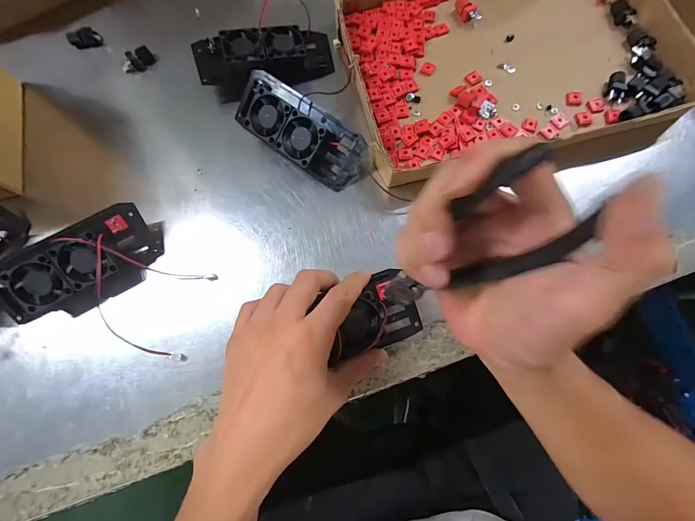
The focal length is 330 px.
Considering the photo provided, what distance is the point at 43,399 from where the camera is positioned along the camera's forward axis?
28.5 cm

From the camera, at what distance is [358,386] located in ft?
0.924

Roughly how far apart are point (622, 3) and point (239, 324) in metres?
0.499

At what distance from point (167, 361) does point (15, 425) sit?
0.441ft

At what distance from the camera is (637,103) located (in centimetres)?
32.1

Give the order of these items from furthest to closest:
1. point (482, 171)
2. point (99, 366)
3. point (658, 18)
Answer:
1. point (658, 18)
2. point (99, 366)
3. point (482, 171)

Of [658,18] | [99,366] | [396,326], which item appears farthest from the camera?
[658,18]

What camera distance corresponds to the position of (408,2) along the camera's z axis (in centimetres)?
36.9

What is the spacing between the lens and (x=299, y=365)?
20.1 centimetres

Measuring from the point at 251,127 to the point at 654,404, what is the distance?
1089 mm

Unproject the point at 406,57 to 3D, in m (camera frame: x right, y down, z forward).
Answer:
(0.062, -0.213, 0.352)

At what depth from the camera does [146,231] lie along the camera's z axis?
1.011 feet

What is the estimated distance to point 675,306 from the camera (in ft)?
2.472

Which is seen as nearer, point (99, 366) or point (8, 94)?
point (99, 366)

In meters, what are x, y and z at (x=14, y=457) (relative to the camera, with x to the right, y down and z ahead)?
(-0.272, 0.161, 0.273)

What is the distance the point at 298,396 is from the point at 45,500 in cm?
24.6

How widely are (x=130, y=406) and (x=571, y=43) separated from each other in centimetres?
55.8

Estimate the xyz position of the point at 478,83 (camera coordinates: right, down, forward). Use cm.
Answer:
(13.4, -18.2, 34.2)

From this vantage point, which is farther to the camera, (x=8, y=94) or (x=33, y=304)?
(x=8, y=94)

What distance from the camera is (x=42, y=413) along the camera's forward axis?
0.282 metres

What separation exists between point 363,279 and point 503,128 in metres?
0.213

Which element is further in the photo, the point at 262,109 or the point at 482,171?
the point at 262,109

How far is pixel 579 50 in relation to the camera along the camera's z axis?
0.355 metres
